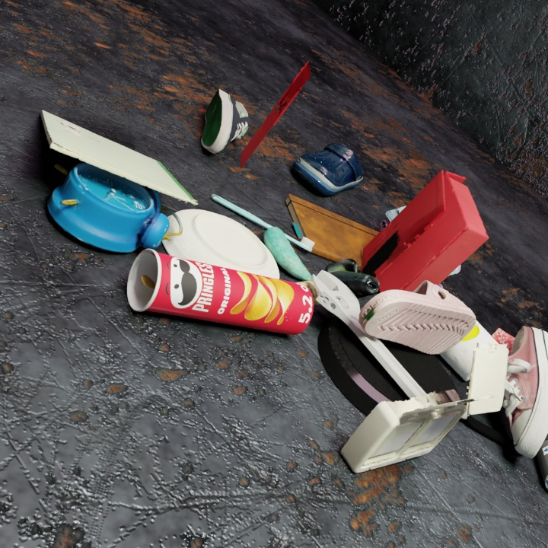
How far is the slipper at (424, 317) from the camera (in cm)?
97.8
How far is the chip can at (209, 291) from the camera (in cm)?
83.5
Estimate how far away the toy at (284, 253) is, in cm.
106.0
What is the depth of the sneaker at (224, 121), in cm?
128.1
